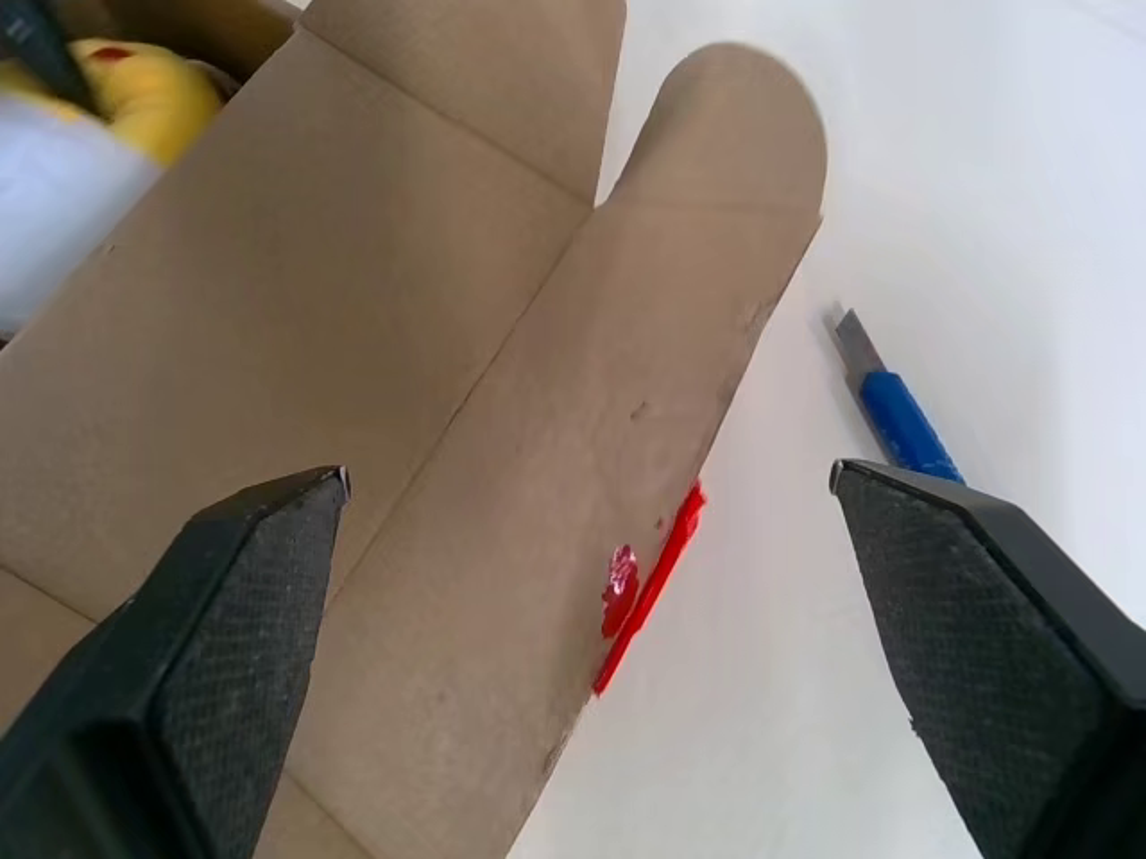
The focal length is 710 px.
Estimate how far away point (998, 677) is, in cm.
6.6
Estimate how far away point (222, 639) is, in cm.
6.3
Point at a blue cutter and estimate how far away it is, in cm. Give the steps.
Position in the image: (903, 417)
Endpoints: (865, 419), (909, 391)
Size in pixels = √((909 - 865)² + (419 - 391)²) = 52 px
Physical size ≈ 1.6 cm
Depth = focal length × physical size / size in pixels = 710 × 1.6 / 52 = 21.8 cm
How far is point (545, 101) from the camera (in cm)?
22.5
